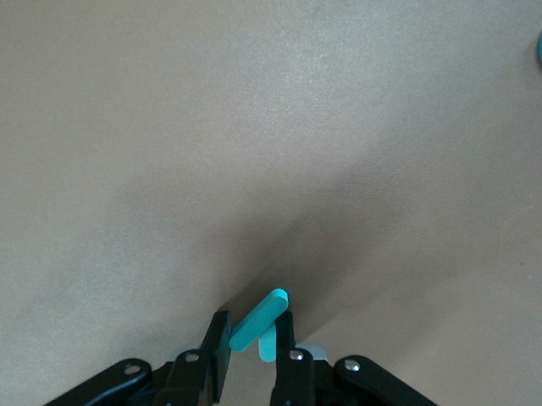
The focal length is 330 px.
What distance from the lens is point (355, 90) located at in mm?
140

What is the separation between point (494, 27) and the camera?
136 mm

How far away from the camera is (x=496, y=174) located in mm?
146

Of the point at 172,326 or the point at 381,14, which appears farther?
the point at 172,326

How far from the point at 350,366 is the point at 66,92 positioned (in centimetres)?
15.7

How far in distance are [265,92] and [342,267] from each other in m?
0.09

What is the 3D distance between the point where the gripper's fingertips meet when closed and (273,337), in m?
0.02

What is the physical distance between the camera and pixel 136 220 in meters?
0.15

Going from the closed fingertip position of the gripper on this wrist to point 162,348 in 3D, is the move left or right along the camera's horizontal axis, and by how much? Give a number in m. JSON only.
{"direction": "left", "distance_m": 0.044}

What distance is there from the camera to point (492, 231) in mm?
150

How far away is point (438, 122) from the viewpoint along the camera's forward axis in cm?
14.2

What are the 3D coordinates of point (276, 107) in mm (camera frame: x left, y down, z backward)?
(-1, -43, -141)

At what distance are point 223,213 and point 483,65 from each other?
0.13 m

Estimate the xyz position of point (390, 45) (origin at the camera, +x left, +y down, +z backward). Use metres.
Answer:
(-0.049, -0.068, -0.137)

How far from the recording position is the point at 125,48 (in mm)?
137

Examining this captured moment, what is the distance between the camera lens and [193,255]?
15.1 cm

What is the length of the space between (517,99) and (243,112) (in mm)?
119

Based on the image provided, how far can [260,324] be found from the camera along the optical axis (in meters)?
0.15

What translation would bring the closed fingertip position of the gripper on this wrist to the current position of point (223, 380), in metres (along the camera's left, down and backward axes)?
(0.011, 0.012, 0.025)

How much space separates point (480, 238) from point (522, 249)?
21 mm

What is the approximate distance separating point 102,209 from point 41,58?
6.8 cm

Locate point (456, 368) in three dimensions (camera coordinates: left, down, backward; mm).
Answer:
(-90, 80, -160)

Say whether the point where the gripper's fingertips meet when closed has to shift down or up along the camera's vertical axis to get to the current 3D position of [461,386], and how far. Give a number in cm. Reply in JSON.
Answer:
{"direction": "down", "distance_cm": 2.7}
